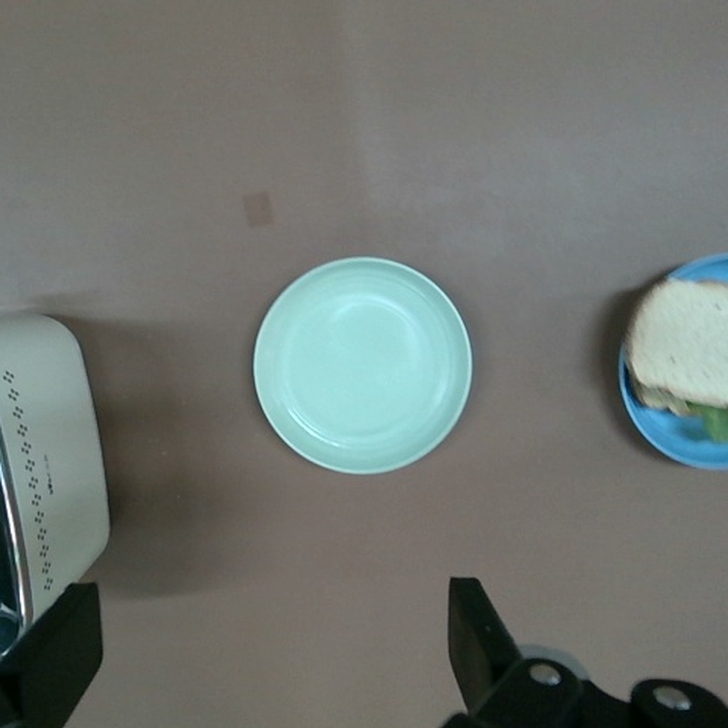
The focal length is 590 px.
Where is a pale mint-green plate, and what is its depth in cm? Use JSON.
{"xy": [363, 355], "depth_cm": 55.6}
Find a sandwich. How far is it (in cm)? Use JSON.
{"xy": [710, 345], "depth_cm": 50.2}
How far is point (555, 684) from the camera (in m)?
0.100
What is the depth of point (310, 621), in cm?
59.9
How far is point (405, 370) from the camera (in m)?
0.557
